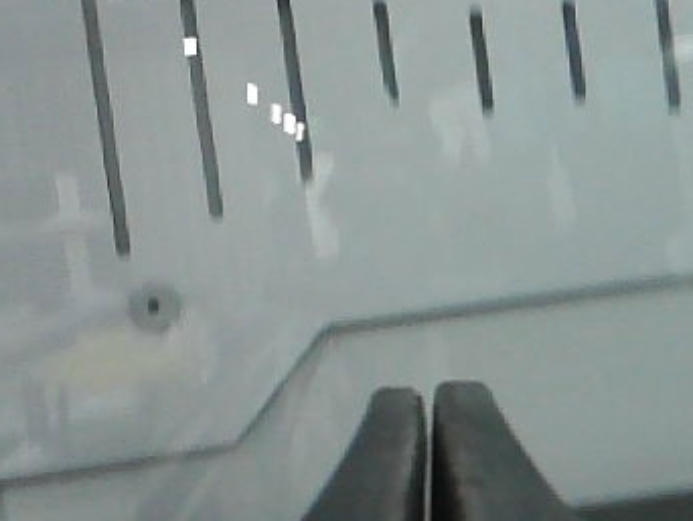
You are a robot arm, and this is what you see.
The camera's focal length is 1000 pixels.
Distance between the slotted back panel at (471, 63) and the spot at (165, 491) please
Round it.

Somewhere around 55 cm.

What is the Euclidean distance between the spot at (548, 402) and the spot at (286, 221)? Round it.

roughly 34 cm

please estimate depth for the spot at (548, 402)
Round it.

Around 106 cm.

